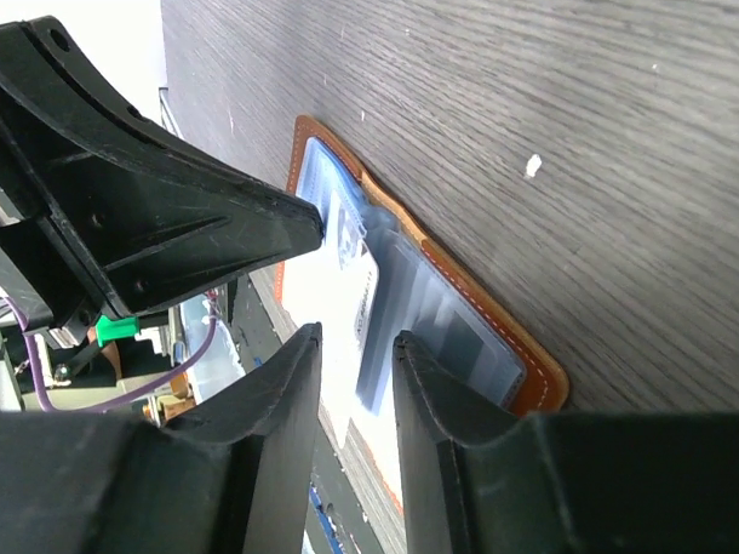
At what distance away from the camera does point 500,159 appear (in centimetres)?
11.2

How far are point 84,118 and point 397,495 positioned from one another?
17.4 cm

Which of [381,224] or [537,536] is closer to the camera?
[537,536]

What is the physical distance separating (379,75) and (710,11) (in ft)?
0.32

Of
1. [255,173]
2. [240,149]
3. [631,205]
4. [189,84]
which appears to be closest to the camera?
[631,205]

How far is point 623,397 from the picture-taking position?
9.3 cm

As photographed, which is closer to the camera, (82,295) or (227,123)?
(82,295)

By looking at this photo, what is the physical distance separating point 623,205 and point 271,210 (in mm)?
122

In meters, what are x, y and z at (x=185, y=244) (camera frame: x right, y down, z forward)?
(-0.069, -0.012, 0.177)

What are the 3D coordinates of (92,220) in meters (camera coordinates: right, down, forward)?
(-0.096, -0.020, 0.162)

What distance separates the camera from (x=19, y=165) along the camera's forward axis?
0.14 metres

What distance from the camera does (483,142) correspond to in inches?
4.58

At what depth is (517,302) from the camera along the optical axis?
115 millimetres

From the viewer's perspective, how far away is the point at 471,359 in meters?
0.13

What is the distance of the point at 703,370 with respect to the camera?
0.08 m

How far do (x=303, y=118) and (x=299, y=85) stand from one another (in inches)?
0.59

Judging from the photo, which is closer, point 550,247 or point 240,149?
point 550,247

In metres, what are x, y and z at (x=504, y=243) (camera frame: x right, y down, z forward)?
(0.033, -0.008, 0.115)

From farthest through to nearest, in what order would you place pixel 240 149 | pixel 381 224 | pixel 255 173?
pixel 240 149 → pixel 255 173 → pixel 381 224

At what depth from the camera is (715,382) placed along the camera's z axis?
78 millimetres

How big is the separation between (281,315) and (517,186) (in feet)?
0.71

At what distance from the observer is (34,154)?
0.14 metres

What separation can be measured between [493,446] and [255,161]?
28.0 cm
